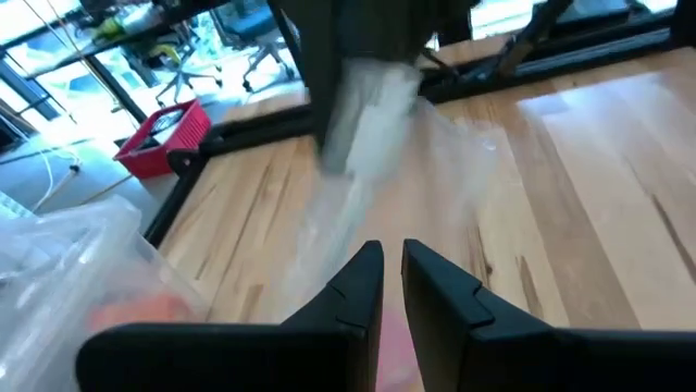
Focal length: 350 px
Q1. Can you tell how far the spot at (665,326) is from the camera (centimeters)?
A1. approximately 24.5 centimetres

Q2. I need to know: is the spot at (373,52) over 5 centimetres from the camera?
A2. yep

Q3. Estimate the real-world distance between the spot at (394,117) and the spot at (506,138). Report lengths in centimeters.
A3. approximately 37.7 centimetres

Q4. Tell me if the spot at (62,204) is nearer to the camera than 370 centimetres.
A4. yep

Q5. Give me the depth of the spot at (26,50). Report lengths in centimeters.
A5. approximately 322.1 centimetres

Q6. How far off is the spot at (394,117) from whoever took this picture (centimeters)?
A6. approximately 9.8 centimetres

